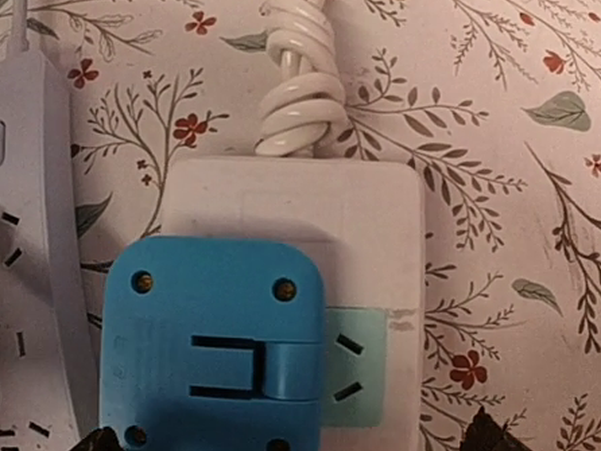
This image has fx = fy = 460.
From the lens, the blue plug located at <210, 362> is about 0.106 m away.
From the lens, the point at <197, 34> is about 0.177 m away.
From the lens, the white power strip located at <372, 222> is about 0.130 m away.
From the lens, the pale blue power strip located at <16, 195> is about 0.134 m away.
